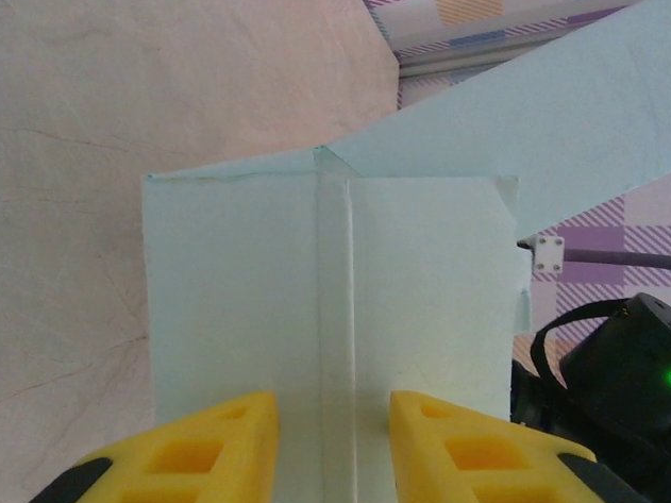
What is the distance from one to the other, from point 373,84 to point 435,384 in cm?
58.6

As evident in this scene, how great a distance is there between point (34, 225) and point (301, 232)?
16.9 cm

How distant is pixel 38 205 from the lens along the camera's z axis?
0.641 ft

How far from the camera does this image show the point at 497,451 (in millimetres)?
70

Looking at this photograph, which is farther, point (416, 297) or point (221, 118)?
point (221, 118)

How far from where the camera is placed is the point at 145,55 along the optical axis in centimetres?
24.9

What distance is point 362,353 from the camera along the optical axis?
94mm

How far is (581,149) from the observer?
120mm

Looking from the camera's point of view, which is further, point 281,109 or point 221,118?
point 281,109

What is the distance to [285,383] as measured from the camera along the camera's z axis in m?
0.092

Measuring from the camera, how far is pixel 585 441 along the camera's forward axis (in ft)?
0.744

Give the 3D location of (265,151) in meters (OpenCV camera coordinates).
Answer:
(-0.062, -0.088, 0.366)

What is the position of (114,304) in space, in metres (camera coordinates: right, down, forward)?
(-0.125, 0.030, 0.233)

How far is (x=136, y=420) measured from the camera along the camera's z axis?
247mm

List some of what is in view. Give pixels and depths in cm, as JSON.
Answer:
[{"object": "panel", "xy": [431, 295], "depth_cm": 9.7}]

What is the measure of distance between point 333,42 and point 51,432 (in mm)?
458

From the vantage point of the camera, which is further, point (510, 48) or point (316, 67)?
point (510, 48)

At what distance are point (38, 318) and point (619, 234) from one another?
0.720 metres
